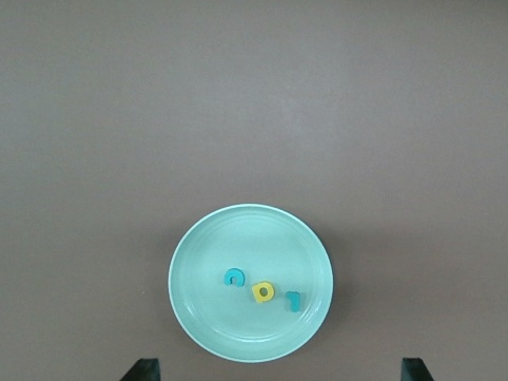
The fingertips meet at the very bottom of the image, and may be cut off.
Centering the tool tip on the plate at (258,240) calls for a sideways translation of 0.051 metres to the left.
The camera is separated from the plate at (258,240) by 0.507 metres.
